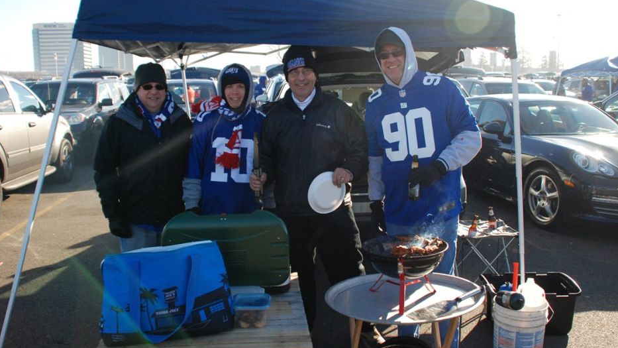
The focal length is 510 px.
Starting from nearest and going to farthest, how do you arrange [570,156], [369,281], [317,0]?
1. [369,281]
2. [317,0]
3. [570,156]

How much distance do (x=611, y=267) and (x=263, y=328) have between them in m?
4.33

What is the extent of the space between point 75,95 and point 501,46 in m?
11.0

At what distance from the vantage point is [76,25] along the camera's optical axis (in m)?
3.16

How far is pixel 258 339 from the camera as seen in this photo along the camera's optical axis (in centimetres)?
239

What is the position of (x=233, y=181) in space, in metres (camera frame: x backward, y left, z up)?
(-3.55, 0.53, -0.05)

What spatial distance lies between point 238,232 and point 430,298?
111cm

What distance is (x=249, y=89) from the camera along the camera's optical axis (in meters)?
3.64

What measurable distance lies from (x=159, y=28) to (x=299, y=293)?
1858 mm

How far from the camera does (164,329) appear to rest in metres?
2.32

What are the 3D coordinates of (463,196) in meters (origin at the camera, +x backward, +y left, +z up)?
(-4.15, -1.26, -0.18)

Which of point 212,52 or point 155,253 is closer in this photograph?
point 155,253

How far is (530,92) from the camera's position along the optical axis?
624 inches

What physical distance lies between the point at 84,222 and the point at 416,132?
5.73 metres

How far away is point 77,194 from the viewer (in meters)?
9.11

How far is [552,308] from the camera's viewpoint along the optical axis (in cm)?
390

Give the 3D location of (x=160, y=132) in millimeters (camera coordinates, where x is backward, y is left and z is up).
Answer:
(-3583, 1060, 299)

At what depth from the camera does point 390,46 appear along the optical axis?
10.5ft

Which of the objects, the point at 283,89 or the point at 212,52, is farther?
the point at 283,89

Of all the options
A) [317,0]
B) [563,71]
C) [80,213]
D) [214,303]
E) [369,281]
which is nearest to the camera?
[214,303]

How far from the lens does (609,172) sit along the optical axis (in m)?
5.90

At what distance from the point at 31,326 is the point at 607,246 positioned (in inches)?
236
